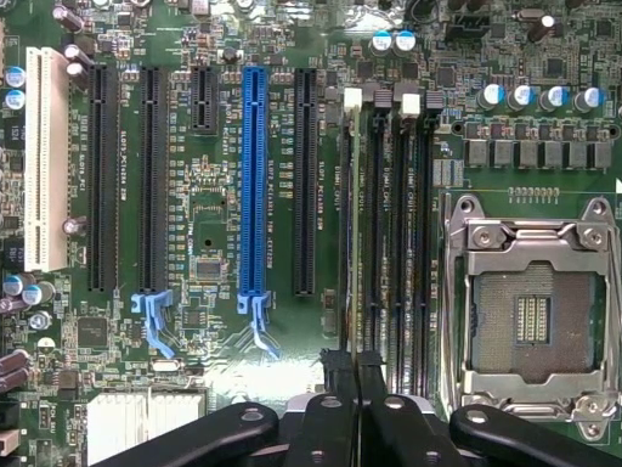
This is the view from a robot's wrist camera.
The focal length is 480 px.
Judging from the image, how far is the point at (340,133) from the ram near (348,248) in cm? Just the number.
4.8

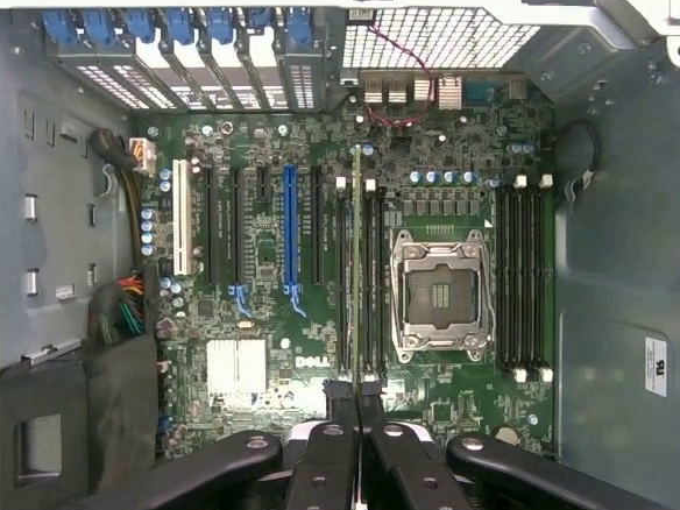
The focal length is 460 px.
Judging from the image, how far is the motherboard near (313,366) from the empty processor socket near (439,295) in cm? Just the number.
11.2

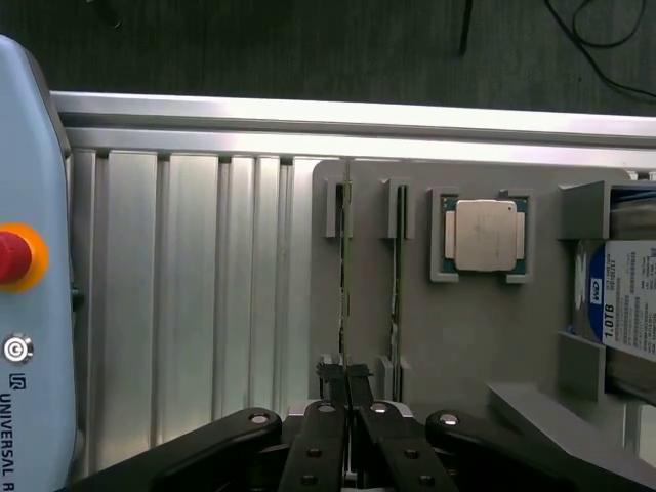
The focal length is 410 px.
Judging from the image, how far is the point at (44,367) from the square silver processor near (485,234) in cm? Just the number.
26.1

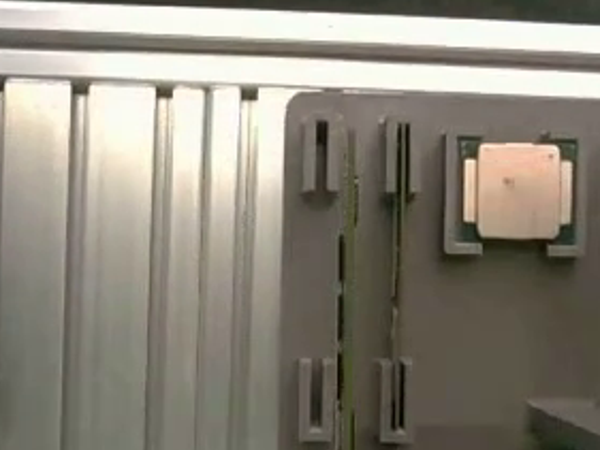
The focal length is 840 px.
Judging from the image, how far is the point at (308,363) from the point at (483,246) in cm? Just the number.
9.7

